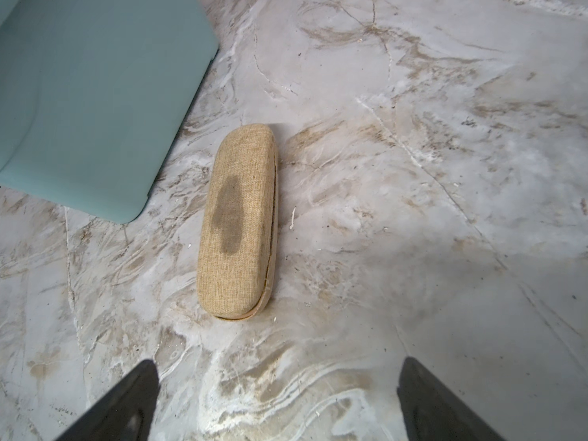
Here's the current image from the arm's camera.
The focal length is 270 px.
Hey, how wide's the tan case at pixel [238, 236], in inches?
About 2.4 inches.
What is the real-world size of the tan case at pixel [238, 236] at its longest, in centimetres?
About 15.5 centimetres.
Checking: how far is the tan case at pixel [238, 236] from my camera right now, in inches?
About 8.0 inches.
